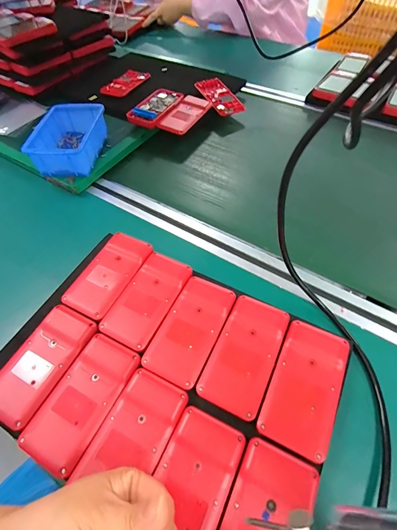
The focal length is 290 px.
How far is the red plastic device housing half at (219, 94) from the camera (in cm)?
60.6
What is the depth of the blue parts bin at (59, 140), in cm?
49.9
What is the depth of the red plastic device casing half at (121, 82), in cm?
65.0
